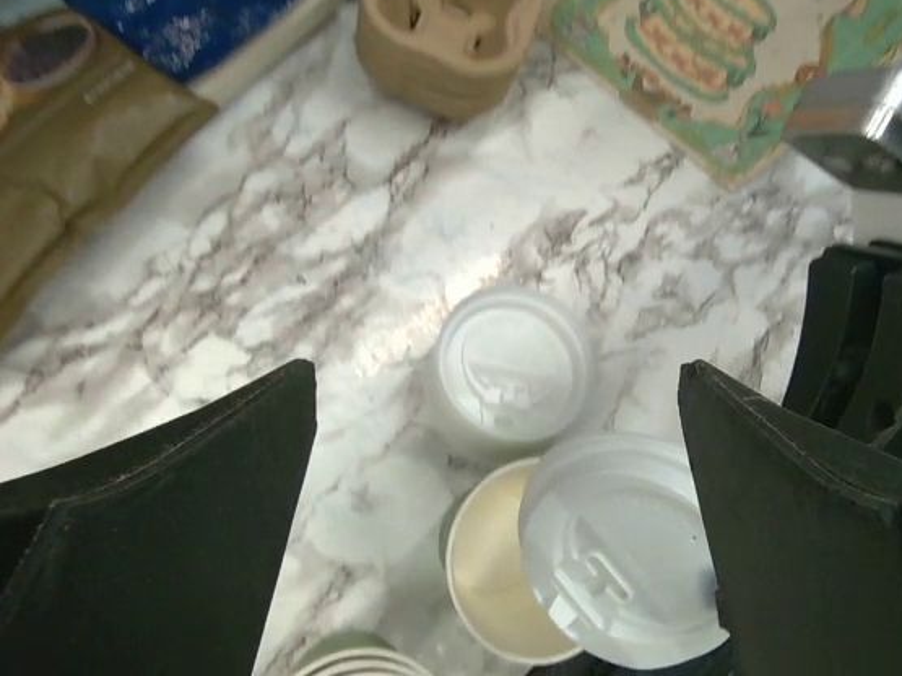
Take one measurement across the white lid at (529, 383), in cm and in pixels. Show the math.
True span ≈ 9.0 cm
Edge pixels: (437, 341), (584, 409)
Span in the image = √((584 - 437)² + (409 - 341)²) = 162 px
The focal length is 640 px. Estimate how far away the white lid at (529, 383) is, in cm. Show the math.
Depth = focal length × true span / span in the image = 640 × 9.0 / 162 = 35.6 cm
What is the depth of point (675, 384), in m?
0.457
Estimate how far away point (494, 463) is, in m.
0.393
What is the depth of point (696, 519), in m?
0.207
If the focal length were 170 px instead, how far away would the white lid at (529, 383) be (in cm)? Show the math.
Depth = focal length × true span / span in the image = 170 × 9.0 / 162 = 9.4 cm
